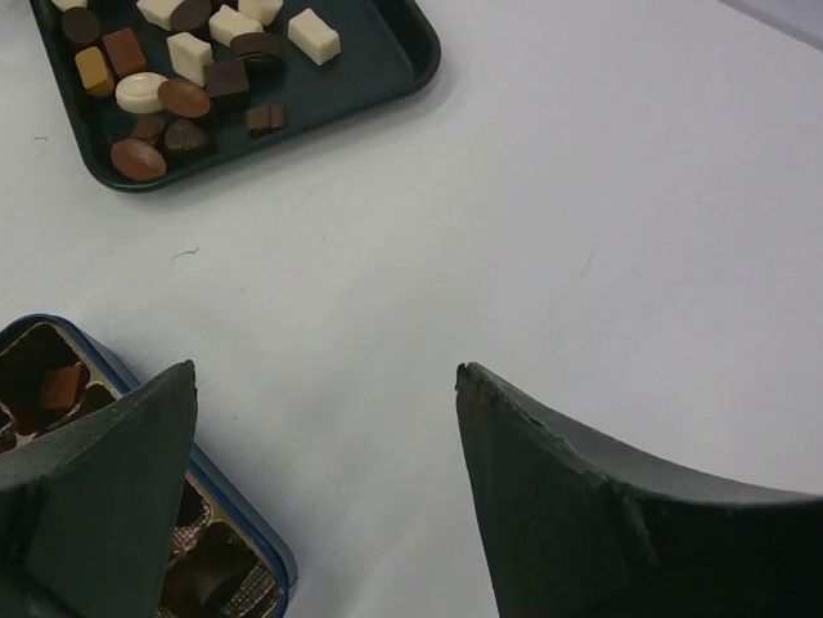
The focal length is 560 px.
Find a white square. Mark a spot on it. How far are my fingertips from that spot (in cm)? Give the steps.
Where the fingertips would meet: pixel (324, 373), depth ≈ 15.0 cm
White square: pixel (190, 50), depth ≈ 36.0 cm
Ahead = object depth - fingertip depth = 36.0 - 15.0 = 21.0 cm
Right of the fingertips ≈ -8.9 cm
Down from the fingertips ≈ -18.6 cm
Straight-line distance = √(ahead² + right² + down²) = √(21.0² + (-8.9)² + (-18.6)²) = 29.4 cm
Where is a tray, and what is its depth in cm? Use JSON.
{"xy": [383, 67], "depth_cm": 38.5}
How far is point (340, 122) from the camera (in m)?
0.371
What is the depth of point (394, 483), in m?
0.292
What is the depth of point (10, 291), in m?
0.330
